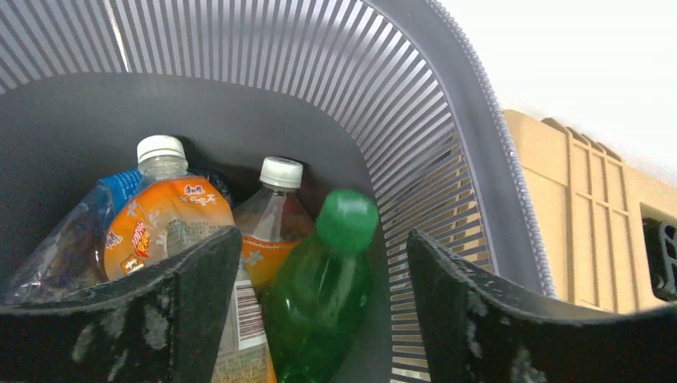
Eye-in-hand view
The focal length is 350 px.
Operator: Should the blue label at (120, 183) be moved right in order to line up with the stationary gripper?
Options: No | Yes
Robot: Yes
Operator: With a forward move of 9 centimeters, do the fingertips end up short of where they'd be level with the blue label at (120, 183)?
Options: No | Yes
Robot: No
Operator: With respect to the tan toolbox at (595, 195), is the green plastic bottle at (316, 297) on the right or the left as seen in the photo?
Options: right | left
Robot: left
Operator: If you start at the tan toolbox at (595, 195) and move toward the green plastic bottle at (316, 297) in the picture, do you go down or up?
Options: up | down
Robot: down
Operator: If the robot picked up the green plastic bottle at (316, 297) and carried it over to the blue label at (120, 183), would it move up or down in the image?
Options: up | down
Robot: up
